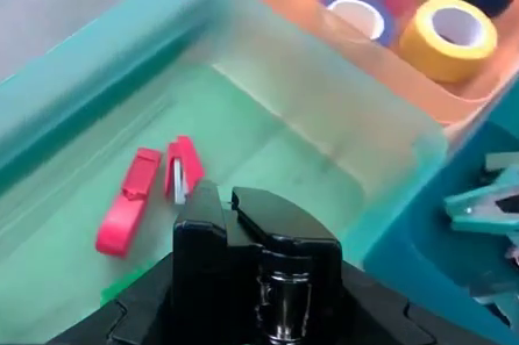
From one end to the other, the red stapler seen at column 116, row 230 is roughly 7 cm.
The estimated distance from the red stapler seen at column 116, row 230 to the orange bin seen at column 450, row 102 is 19 cm.
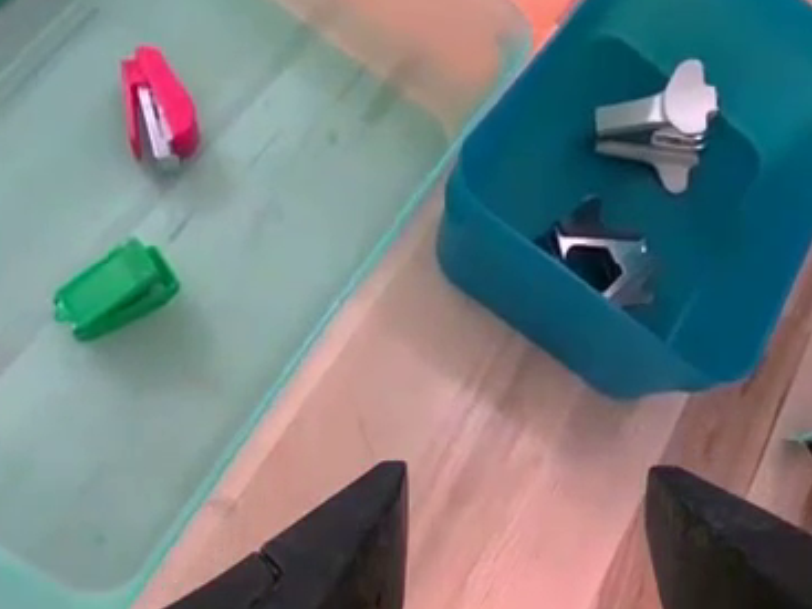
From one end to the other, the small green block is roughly 4 cm.
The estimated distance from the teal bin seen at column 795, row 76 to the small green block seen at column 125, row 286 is 30 cm.
